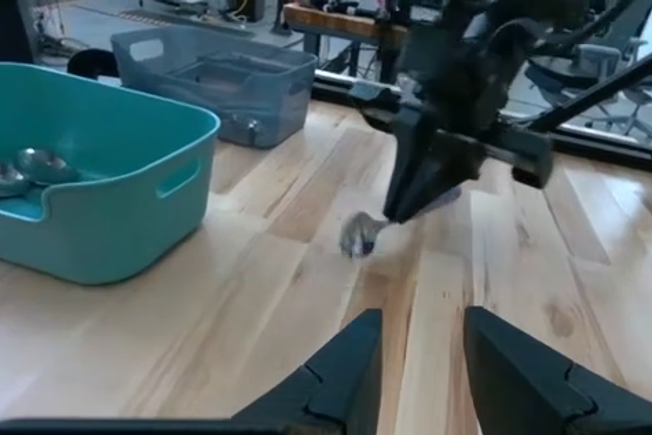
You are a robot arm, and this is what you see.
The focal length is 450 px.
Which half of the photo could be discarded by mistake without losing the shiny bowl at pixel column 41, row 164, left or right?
Right.
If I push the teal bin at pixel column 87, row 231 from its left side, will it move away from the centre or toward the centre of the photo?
Toward the centre.
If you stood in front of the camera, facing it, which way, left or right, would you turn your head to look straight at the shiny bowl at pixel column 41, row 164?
Right.
